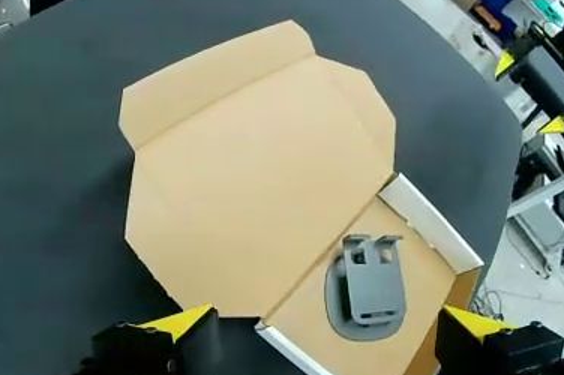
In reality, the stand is 0.07 meters wide.
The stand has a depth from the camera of 0.26 meters.
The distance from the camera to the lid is 0.21 meters.
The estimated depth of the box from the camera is 0.33 meters.
